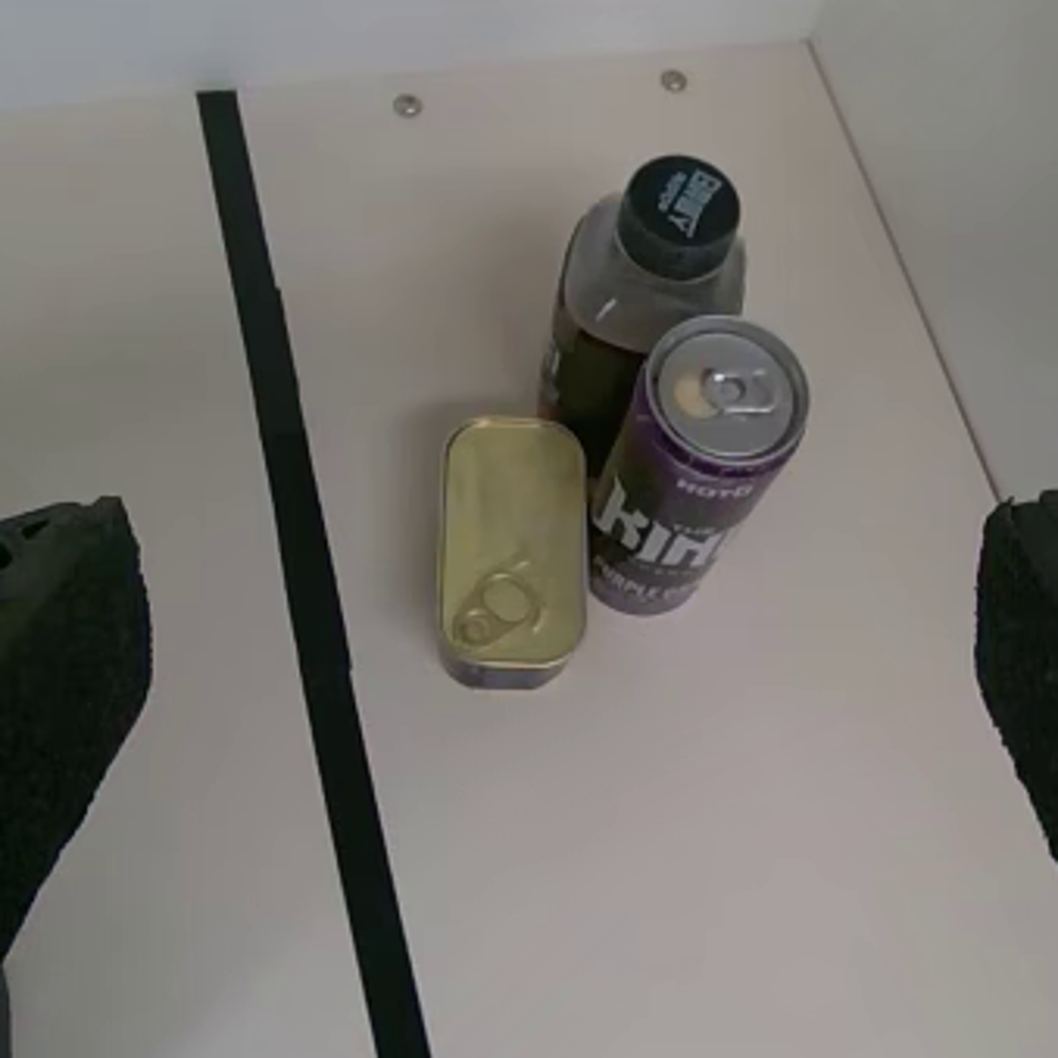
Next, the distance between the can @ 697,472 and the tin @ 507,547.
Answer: That's roughly 0.108 metres.
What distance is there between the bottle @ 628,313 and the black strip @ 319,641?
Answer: About 0.185 metres apart.
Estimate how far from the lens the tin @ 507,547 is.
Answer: Roughly 0.471 metres.
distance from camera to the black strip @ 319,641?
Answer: Looks like 0.488 metres.
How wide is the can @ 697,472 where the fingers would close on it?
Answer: 0.051 metres or so.
